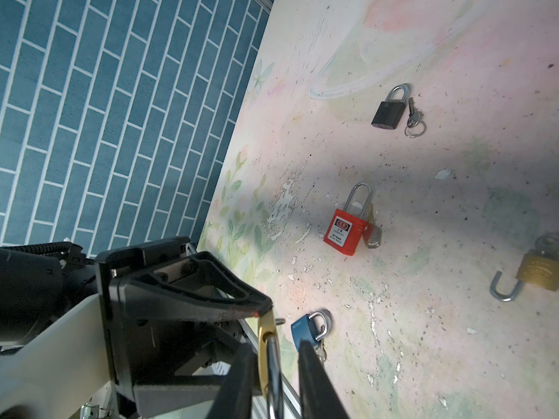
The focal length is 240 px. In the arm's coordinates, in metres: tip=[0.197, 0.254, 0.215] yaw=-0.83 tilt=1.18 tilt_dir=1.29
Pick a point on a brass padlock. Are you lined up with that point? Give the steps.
Brass padlock: pixel (541, 270)
Spot straight below the gripper: (448, 343)
Offset right in the image ≈ 0.075 m
Offset up in the image ≈ 0.045 m
Image right, in the arm's axes = (cos(yaw), sin(yaw)) = (cos(-0.83), sin(-0.83)) = (0.675, -0.738)
Image up, in the arm's axes = (-sin(yaw), cos(yaw)) = (0.738, 0.675)
Move = offset right × image right + offset up × image up = 0.075 × (0.675, -0.738) + 0.045 × (0.738, 0.675) = (0.084, -0.025) m
Goal = tip + move = (0.197, 0.254) + (0.084, -0.025) = (0.281, 0.229) m
Length of the move = √(0.084² + (-0.025)²) = 0.088 m
Lined up (within 0.02 m)? 0.088 ≥ 0.02, so no
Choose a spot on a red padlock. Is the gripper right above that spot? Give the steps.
Red padlock: pixel (347, 227)
Spot straight below the gripper: (448, 343)
Offset right in the image ≈ -0.067 m
Offset up in the image ≈ 0.121 m
Image right, in the arm's axes = (cos(yaw), sin(yaw)) = (cos(-0.83), sin(-0.83)) = (0.675, -0.738)
Image up, in the arm's axes = (-sin(yaw), cos(yaw)) = (0.738, 0.675)
Move = offset right × image right + offset up × image up = -0.067 × (0.675, -0.738) + 0.121 × (0.738, 0.675) = (0.044, 0.131) m
Goal = tip + move = (0.197, 0.254) + (0.044, 0.131) = (0.241, 0.385) m
Length of the move = √(0.044² + 0.131²) = 0.138 m
Lined up (within 0.02 m)? 0.138 ≥ 0.02, so no
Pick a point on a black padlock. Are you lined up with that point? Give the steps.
Black padlock: pixel (391, 108)
Spot straight below the gripper: (448, 343)
Offset right in the image ≈ 0.015 m, after correcting for the viewing angle (in raw pixels, the point is left of the landing spot)
Offset up in the image ≈ 0.243 m
Image right, in the arm's axes = (cos(yaw), sin(yaw)) = (cos(-0.83), sin(-0.83)) = (0.675, -0.738)
Image up, in the arm's axes = (-sin(yaw), cos(yaw)) = (0.738, 0.675)
Move = offset right × image right + offset up × image up = 0.015 × (0.675, -0.738) + 0.243 × (0.738, 0.675) = (0.189, 0.153) m
Goal = tip + move = (0.197, 0.254) + (0.189, 0.153) = (0.386, 0.407) m
Length of the move = √(0.189² + 0.153²) = 0.243 m
Lined up (within 0.02 m)? 0.243 ≥ 0.02, so no
